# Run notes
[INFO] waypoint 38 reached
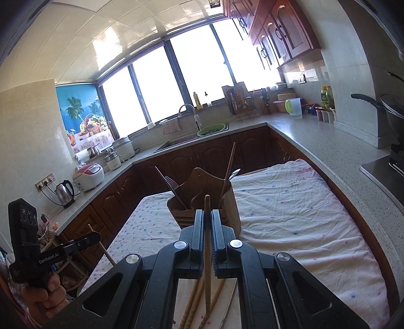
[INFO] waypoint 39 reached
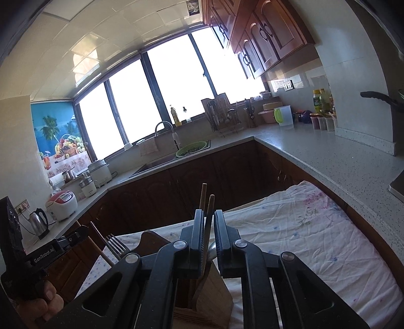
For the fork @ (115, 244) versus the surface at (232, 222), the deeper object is the surface at (232, 222).
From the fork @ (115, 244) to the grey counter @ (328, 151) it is sixty-eight centimetres.
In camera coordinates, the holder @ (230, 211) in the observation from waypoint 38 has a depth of thirty-three centimetres.
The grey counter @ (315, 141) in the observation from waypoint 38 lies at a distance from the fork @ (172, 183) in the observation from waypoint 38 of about sixty-three centimetres.
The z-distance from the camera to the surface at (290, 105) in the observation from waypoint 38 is ninety-nine centimetres.
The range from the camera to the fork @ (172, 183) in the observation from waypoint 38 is forty centimetres.
